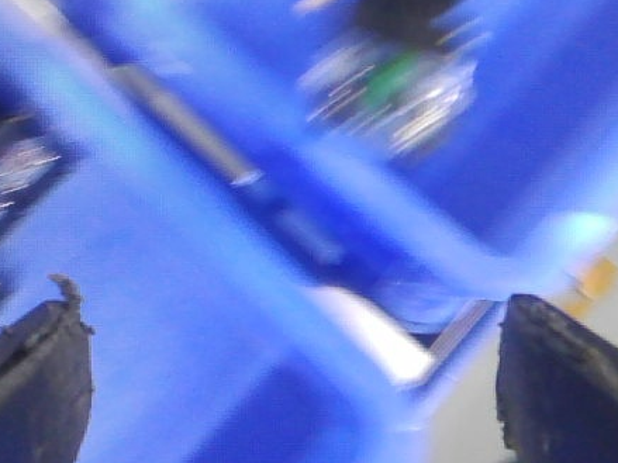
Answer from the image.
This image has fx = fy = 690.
Please report the distance between the lens and pixel column 111, row 265.
a. 39.6 cm
b. 20.3 cm

a.

Please report the distance between the lens and pixel column 614, row 439.
a. 8.1 cm
b. 14.5 cm

a.

Please report the distance between the lens and pixel column 537, row 6.
a. 28.0 cm
b. 16.8 cm
c. 77.5 cm
d. 46.6 cm

d.

Please report the distance between the lens and pixel column 506, row 421.
a. 2.3 cm
b. 5.1 cm
c. 1.1 cm
d. 11.2 cm

d.

Please report the distance between the lens and pixel column 166, row 51.
a. 5.8 cm
b. 27.3 cm
c. 2.7 cm
d. 12.5 cm

b.

Please report the distance between the lens and pixel column 48, row 372.
a. 4.5 cm
b. 9.2 cm

b.

Is pixel column 106, row 182 less than 20 cm away from where the picture was taken?
a. No
b. Yes

a.

need distance pixel column 48, row 372 to pixel column 106, row 182
a. 65.2 cm
b. 32.8 cm

b.

